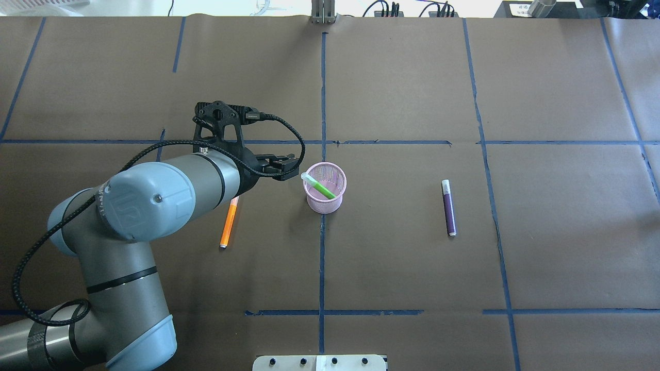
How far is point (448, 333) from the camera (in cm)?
74.3
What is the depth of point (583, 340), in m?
0.74
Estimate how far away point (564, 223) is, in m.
0.83
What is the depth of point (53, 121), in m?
0.90
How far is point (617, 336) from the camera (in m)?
0.75
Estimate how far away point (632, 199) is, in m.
0.85
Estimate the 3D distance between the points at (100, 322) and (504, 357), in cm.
71.5
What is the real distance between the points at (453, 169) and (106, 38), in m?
1.00
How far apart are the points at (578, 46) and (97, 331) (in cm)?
125.6
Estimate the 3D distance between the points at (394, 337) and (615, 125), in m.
0.78
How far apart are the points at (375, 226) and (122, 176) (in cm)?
57.2
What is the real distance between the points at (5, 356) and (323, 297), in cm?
50.7
